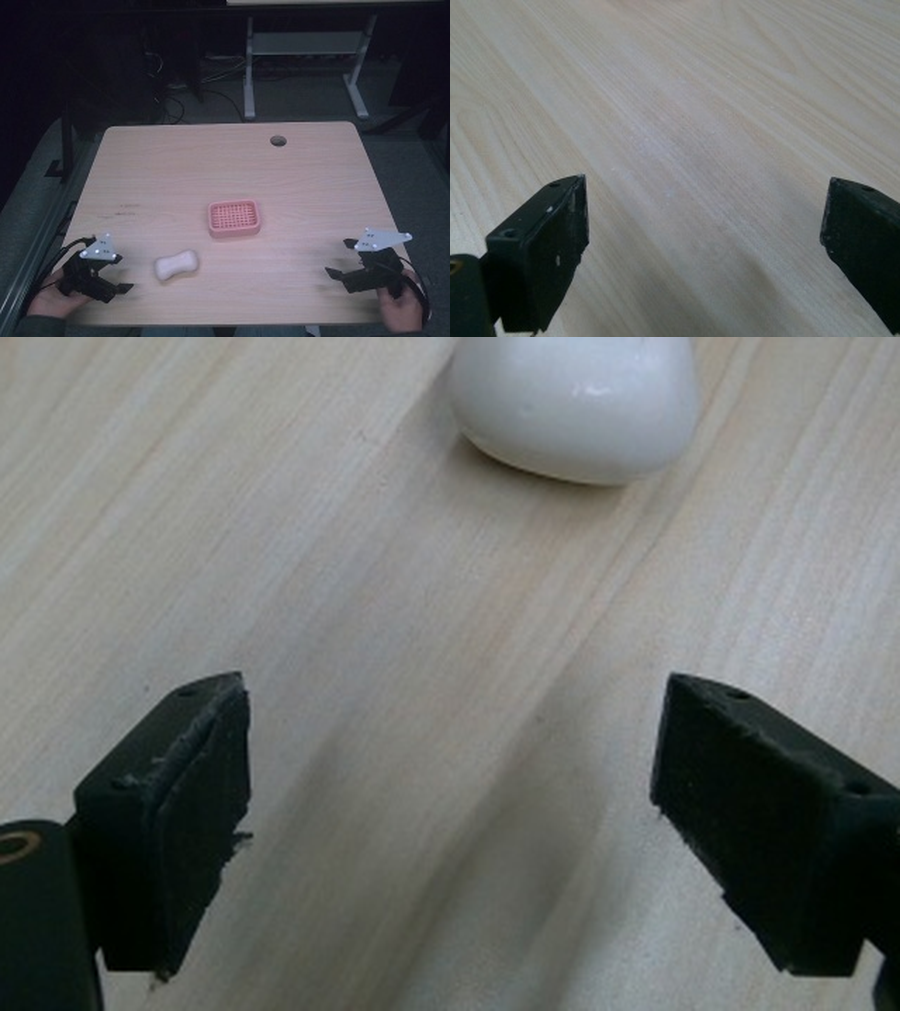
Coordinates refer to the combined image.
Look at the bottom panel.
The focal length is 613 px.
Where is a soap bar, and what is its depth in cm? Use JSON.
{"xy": [574, 400], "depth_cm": 11.7}
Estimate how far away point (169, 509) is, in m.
0.142
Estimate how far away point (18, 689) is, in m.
0.132
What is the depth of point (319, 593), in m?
0.137
